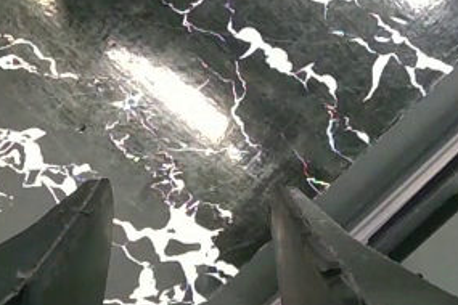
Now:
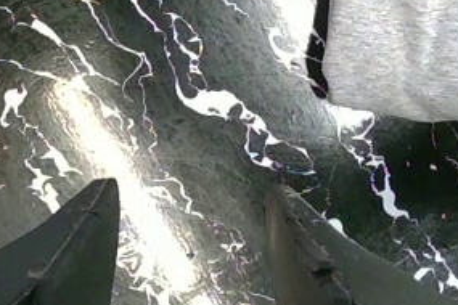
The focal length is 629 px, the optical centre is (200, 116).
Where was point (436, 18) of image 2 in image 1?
out of view
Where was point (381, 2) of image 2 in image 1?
out of view
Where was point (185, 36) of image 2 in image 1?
out of view
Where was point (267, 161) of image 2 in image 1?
out of view
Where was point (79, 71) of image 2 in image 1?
out of view
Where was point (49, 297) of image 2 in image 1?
on the gripper
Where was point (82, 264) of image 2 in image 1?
on the gripper
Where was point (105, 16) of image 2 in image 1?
out of view
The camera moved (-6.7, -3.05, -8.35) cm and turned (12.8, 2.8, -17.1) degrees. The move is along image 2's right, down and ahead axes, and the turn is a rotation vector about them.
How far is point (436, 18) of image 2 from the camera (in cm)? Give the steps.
In image 1: out of view, so can't triangulate
Estimated depth ≈ 31.6 cm
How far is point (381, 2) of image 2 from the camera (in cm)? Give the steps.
In image 1: out of view, so can't triangulate
Estimated depth ≈ 30.9 cm
